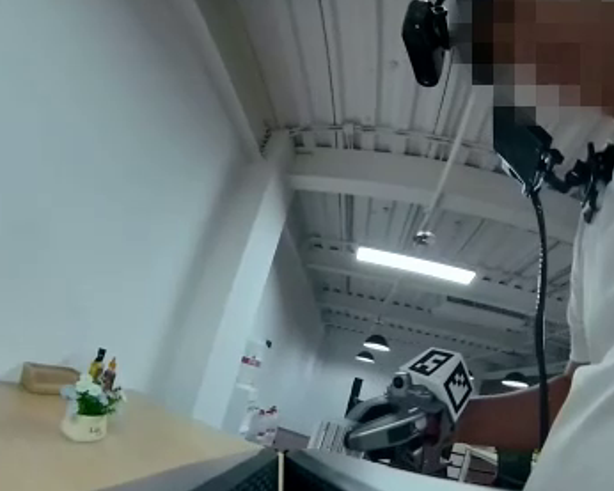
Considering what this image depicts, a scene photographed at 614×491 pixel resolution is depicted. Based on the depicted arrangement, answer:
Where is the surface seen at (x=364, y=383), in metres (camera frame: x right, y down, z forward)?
(1.046, 2.312, 4.166)

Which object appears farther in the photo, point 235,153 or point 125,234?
point 235,153

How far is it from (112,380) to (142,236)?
27.30 inches

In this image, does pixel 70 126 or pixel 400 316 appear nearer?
pixel 70 126

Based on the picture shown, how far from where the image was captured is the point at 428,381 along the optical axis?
30.6cm

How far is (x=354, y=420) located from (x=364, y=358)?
14.757 ft

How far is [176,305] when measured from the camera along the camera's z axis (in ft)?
4.739

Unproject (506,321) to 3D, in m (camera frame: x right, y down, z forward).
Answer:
(3.263, 1.058, 3.791)

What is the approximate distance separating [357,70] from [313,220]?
194.8cm

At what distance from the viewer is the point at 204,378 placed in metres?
1.381

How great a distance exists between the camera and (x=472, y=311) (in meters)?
3.824

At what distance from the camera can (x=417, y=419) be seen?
27.6 centimetres

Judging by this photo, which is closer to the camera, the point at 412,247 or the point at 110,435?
the point at 110,435

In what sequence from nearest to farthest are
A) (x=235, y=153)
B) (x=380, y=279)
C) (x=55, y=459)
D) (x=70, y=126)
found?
(x=55, y=459) < (x=70, y=126) < (x=235, y=153) < (x=380, y=279)

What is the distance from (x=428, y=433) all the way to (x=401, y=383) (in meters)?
0.078

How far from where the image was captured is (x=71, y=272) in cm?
81.7

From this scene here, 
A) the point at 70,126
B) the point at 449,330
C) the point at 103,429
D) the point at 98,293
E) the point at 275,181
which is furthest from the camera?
the point at 449,330

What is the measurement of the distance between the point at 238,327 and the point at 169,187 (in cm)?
101.0

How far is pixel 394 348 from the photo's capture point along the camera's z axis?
4.397 metres

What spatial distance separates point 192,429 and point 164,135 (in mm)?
1378

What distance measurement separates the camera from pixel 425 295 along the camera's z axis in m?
4.102

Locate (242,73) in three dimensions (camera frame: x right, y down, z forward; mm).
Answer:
(-364, -1080, 1567)

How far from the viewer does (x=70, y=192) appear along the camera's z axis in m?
0.798
